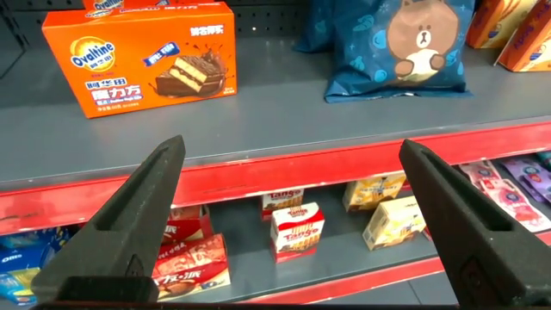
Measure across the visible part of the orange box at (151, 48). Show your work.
Actual size ≈ 17.9 cm
Edge pixels: (59, 64), (234, 35)
Apparent size = √((234 - 59)² + (64 - 35)²) = 177 px
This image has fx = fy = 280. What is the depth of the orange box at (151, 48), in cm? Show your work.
Depth = focal length × actual size / apparent size = 280 × 17.9 / 177 = 28.3 cm
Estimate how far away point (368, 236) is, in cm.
68.3
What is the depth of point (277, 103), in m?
0.369
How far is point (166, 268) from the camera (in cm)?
51.7
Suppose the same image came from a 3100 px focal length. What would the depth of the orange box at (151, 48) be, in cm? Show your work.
Depth = focal length × actual size / apparent size = 3100 × 17.9 / 177 = 313.5 cm
